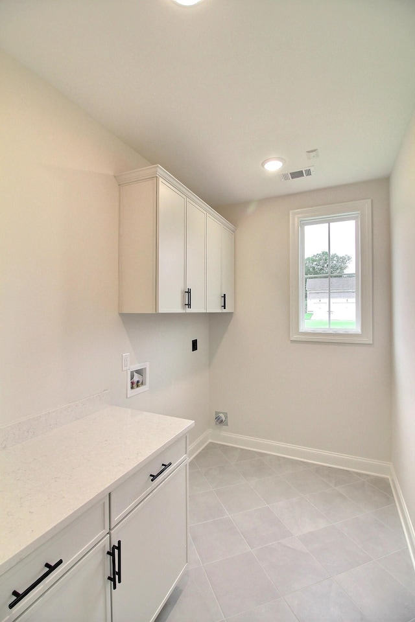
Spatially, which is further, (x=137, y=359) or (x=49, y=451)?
(x=137, y=359)

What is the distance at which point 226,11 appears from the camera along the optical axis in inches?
45.3

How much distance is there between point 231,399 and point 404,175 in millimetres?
2537

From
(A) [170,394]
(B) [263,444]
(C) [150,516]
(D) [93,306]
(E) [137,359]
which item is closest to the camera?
(C) [150,516]

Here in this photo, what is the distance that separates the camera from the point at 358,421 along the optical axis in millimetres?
2682

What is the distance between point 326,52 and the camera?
52.1 inches

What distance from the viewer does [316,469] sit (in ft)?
8.86

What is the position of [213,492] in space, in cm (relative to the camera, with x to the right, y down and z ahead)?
(5, 148, 234)

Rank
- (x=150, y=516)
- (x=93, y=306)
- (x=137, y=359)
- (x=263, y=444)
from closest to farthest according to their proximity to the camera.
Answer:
(x=150, y=516) → (x=93, y=306) → (x=137, y=359) → (x=263, y=444)

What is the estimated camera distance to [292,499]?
7.39 ft

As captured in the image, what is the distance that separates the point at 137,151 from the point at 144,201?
22.1 inches

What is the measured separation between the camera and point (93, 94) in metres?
1.59

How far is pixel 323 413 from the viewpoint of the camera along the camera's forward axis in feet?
9.23

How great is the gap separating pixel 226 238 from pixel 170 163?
0.93 m

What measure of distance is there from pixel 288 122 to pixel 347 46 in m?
0.53

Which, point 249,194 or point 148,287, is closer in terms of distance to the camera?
point 148,287

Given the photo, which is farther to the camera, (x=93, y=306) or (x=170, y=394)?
(x=170, y=394)

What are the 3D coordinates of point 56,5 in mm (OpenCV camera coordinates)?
(-595, -1207, 1135)

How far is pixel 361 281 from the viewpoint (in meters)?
2.67

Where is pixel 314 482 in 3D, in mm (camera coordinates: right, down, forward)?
(929, 1484, 2488)

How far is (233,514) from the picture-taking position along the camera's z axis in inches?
82.4

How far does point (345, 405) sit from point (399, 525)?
0.95 meters

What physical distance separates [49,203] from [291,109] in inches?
58.1
